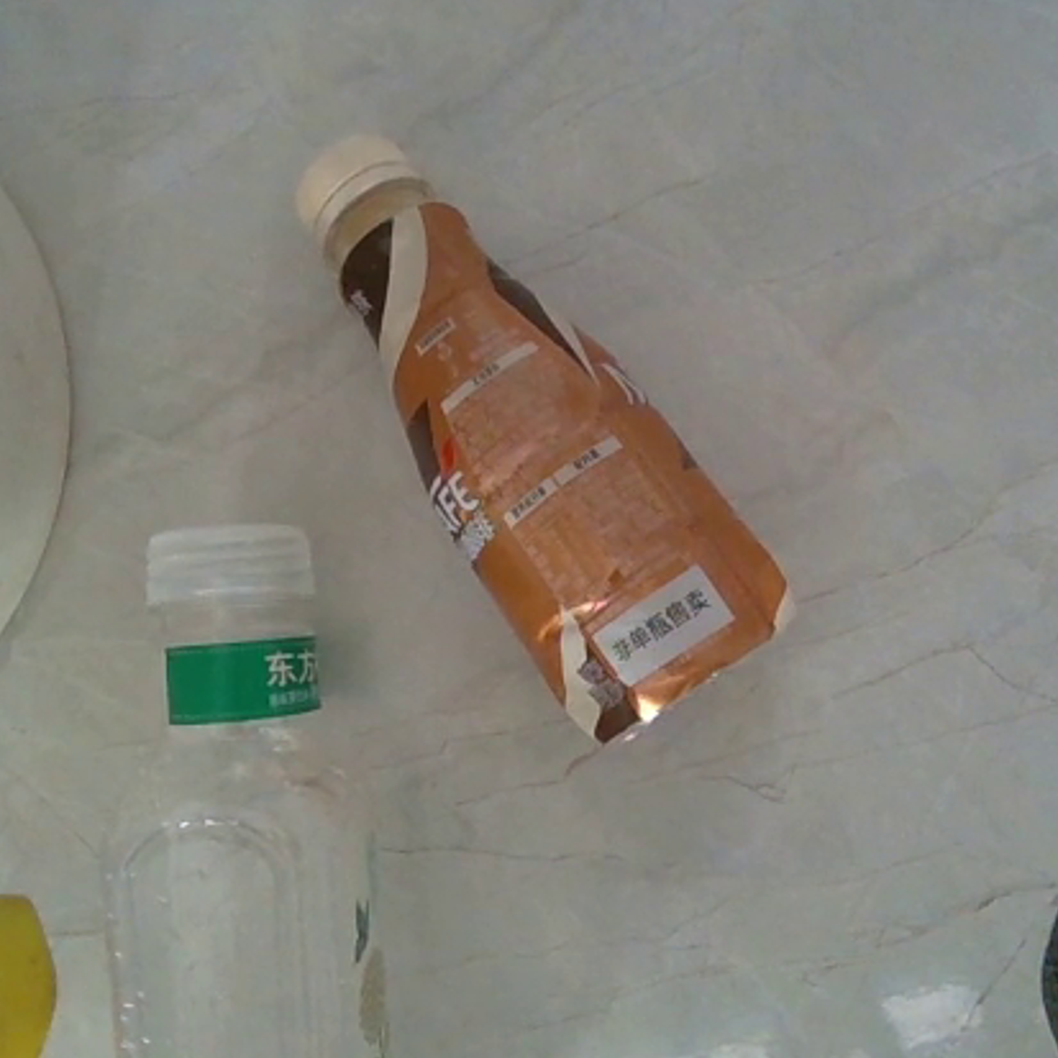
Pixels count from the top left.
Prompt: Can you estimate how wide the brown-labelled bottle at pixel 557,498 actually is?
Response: 5.2 centimetres

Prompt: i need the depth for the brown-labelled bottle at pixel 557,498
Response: 21.9 centimetres

